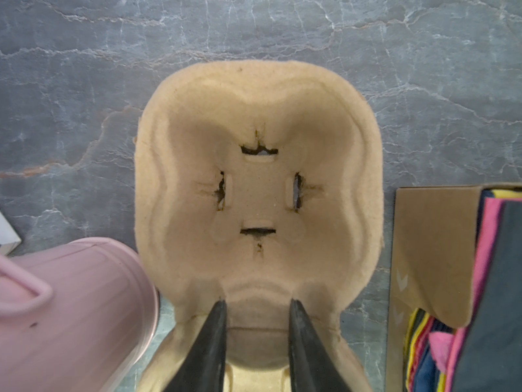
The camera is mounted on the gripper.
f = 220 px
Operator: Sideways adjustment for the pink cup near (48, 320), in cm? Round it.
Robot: Left by 8 cm
